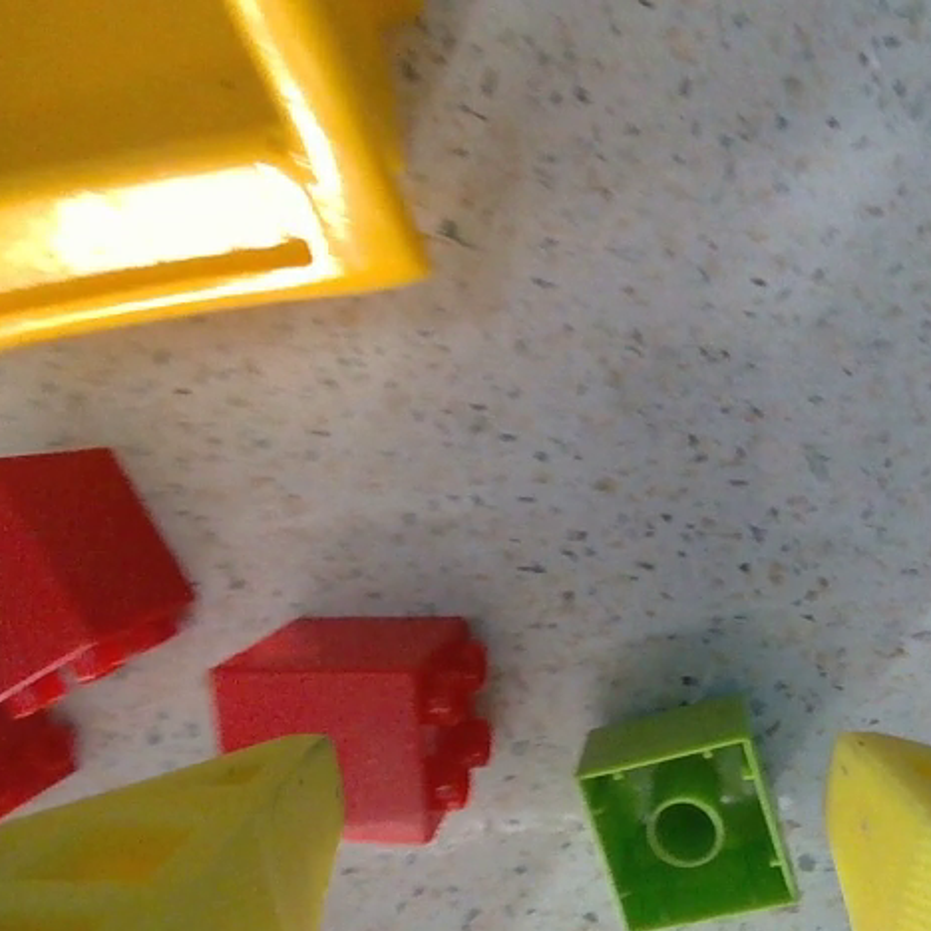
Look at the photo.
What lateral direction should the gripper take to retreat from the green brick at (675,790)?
Left
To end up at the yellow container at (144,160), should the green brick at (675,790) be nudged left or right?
Left
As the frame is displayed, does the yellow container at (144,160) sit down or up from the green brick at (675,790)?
Up
